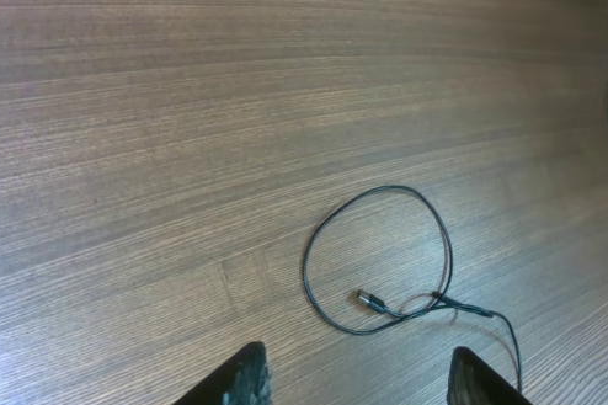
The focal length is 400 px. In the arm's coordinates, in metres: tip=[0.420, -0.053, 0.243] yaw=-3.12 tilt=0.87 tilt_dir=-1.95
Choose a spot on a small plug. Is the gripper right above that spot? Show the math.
Small plug: pixel (369, 299)
Going straight down, the gripper lands at: (223, 358)
Error right in the image ≈ 0.129 m
Error up in the image ≈ 0.055 m
Image right, in the arm's axes = (cos(yaw), sin(yaw)) = (cos(-3.12), sin(-3.12)) = (-1.000, -0.022)
Image up, in the arm's axes = (-sin(yaw), cos(yaw)) = (0.022, -1.000)
Move = error right * image right + error up * image up = 0.129 * (-1.000, -0.022) + 0.055 * (0.022, -1.000) = (-0.128, -0.058) m
Target = tip + move = (0.420, -0.053) + (-0.128, -0.058) = (0.292, -0.111) m
Distance to move = sqrt((-0.128)^2 + (-0.058)^2) = 0.141 m
Lined up (within 0.02 m)? 0.141 >= 0.02, so no
